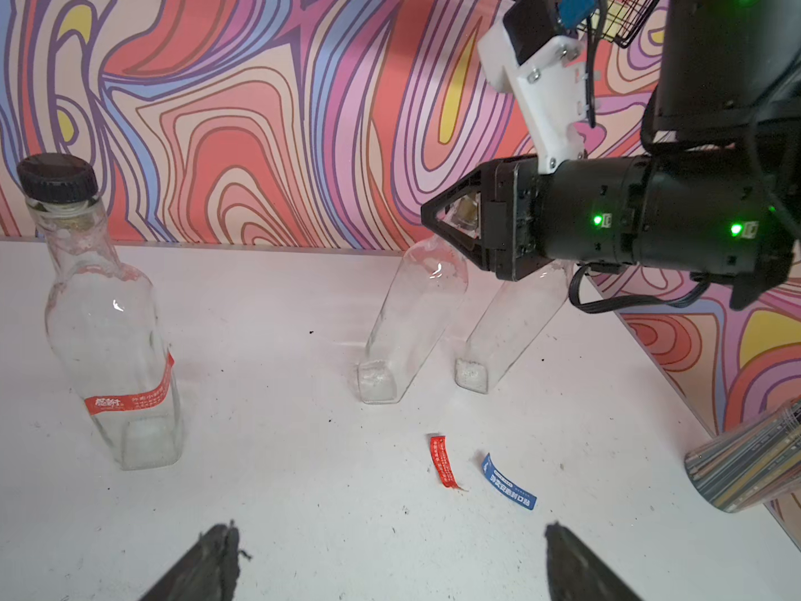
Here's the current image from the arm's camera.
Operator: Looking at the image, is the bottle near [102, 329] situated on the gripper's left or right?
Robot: In the photo, the bottle near [102, 329] is found to the left of the gripper.
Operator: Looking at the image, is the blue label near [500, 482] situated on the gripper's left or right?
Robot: In the photo, the blue label near [500, 482] is found to the right of the gripper.
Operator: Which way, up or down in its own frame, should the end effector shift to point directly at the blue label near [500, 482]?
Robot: In the gripper's frame, the vertical direction toward the blue label near [500, 482] is down.
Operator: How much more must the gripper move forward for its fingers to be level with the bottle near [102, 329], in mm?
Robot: The approach depth from the fingertips to the bottle near [102, 329] is about 140 millimetres.
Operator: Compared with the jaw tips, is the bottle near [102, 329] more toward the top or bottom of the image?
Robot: The bottle near [102, 329] is closer to the top edge than the jaw tips.
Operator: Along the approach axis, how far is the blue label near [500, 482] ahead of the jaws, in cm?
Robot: The fingertips would come level with the blue label near [500, 482] after a forward move of 26 centimetres.
